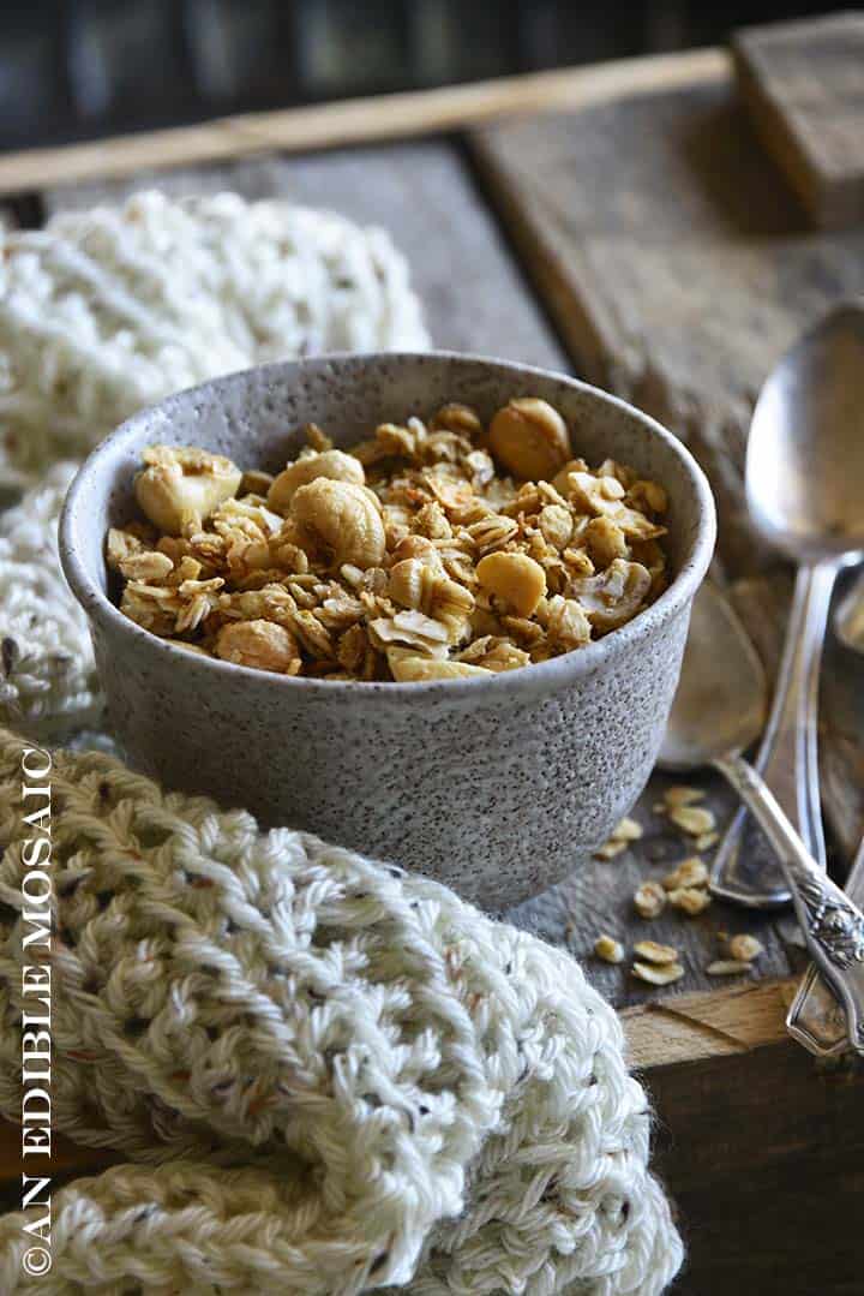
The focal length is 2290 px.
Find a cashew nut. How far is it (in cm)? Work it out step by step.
Pixel: (183, 485)
Edge pixels: (135, 496), (240, 472)
Span in pixels = sqrt((240 - 135)^2 + (496 - 472)^2) = 108 px
Physical span ≈ 2.0 cm
Distance = focal length * physical span / span in pixels = 2290 * 2.0 / 108 = 42.4 cm
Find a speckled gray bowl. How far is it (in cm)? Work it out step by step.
Pixel: (397, 742)
Edge pixels: (66, 505), (652, 764)
Span in pixels = sqrt((652 - 66)^2 + (764 - 505)^2) = 641 px
Physical span ≈ 10.8 cm
Distance = focal length * physical span / span in pixels = 2290 * 10.8 / 641 = 38.6 cm
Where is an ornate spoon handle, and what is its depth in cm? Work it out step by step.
Pixel: (784, 753)
Edge pixels: (753, 906), (826, 561)
Span in pixels = sqrt((826 - 753)^2 + (906 - 561)^2) = 353 px
Physical span ≈ 7.1 cm
Distance = focal length * physical span / span in pixels = 2290 * 7.1 / 353 = 46.1 cm
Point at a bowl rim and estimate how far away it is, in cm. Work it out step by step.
Pixel: (395, 692)
Edge pixels: (64, 547), (706, 568)
Span in pixels = sqrt((706 - 64)^2 + (568 - 547)^2) = 642 px
Physical span ≈ 10.6 cm
Distance = focal length * physical span / span in pixels = 2290 * 10.6 / 642 = 37.8 cm
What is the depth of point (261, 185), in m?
0.688
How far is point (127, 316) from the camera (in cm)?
50.7
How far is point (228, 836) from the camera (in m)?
0.371
